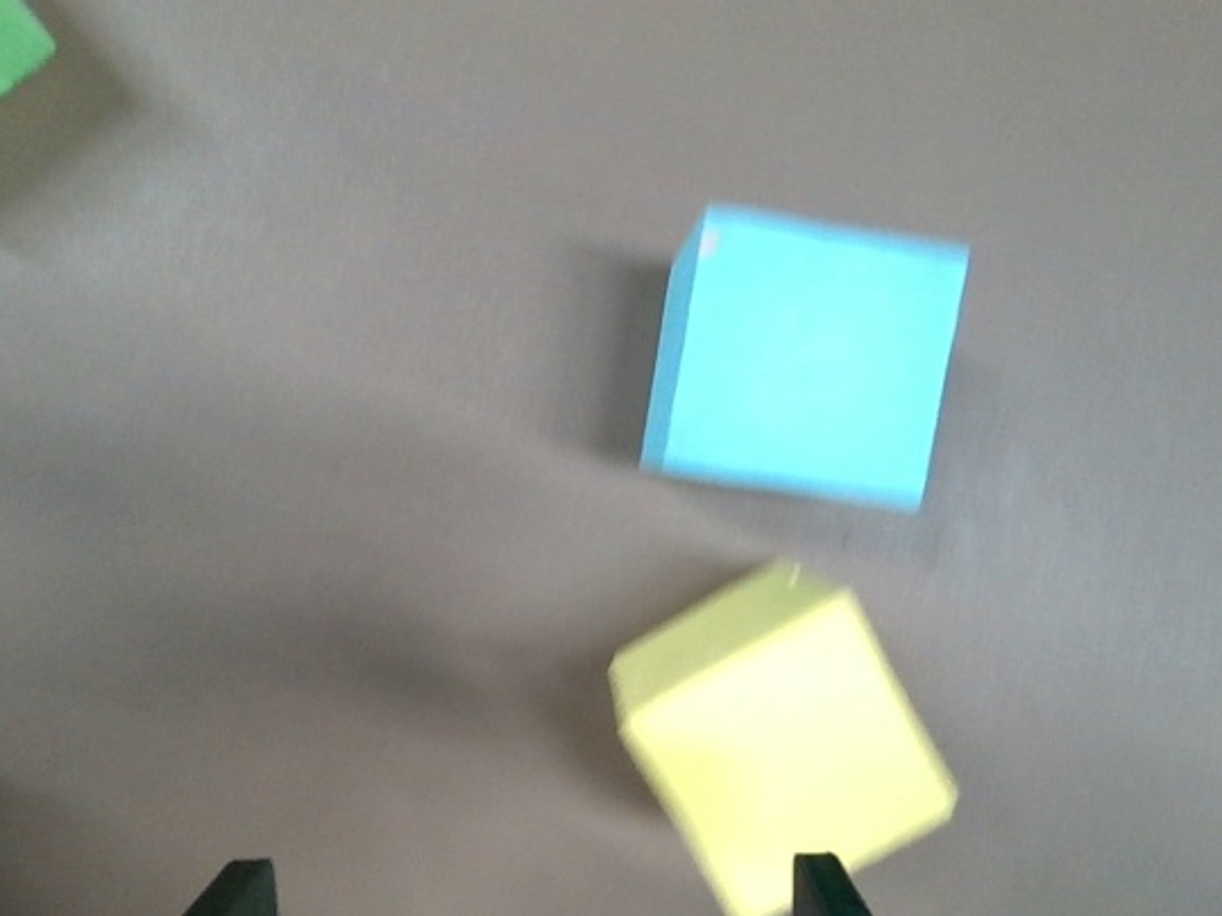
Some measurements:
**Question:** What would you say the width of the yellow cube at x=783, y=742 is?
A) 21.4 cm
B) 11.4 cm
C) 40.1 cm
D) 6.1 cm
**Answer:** D) 6.1 cm

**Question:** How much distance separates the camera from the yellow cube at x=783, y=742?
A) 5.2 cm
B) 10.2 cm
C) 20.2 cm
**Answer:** C) 20.2 cm

